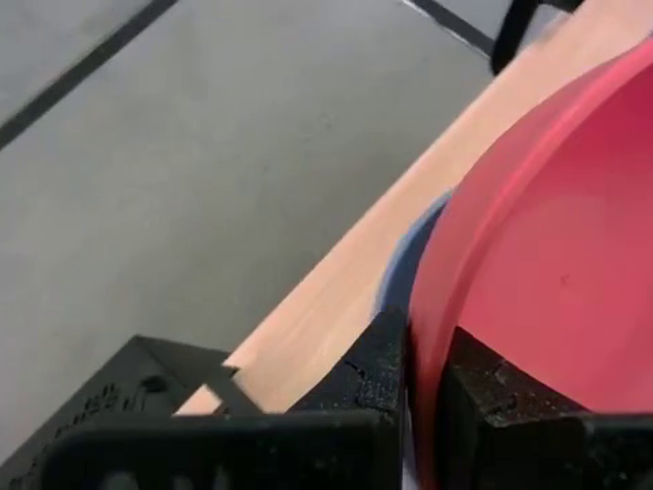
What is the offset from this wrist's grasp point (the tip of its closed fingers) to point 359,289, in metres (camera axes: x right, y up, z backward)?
(-0.001, -0.006, -0.147)

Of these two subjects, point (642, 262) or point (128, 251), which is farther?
point (128, 251)

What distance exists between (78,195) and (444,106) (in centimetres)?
115.7

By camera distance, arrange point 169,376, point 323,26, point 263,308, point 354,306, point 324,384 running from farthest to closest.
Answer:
point 323,26
point 263,308
point 169,376
point 354,306
point 324,384

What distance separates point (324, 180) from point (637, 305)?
4.023 feet

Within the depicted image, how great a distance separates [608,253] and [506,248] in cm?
3.6

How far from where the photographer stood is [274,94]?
1.451 metres

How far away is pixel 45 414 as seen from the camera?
1194mm

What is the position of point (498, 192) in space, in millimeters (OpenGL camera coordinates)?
(31, 9, -76)

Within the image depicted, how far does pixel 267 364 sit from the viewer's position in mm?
247

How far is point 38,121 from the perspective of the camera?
58.98 inches

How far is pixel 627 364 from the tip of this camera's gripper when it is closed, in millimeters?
79

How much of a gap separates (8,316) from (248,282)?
26.30 inches

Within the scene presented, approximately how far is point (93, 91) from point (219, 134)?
0.466 metres

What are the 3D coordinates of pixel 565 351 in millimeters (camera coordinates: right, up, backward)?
(71, -32, -125)

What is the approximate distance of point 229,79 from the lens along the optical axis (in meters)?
1.485

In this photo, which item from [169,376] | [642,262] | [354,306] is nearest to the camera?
[642,262]

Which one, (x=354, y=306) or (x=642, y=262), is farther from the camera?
(x=354, y=306)

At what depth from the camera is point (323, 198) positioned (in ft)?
4.305

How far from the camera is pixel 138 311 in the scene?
125.7cm

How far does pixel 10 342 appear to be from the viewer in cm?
126.9

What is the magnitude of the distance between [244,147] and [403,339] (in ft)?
4.515

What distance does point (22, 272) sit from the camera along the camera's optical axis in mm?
1332

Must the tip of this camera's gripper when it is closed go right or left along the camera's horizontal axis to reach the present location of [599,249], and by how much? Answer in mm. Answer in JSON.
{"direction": "right", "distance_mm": 59}

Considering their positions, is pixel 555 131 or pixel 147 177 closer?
pixel 555 131

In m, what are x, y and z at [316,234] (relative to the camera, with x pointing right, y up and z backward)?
(-0.026, 0.029, -1.277)

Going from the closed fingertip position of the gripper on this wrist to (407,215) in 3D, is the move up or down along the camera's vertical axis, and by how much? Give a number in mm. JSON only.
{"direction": "up", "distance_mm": 38}
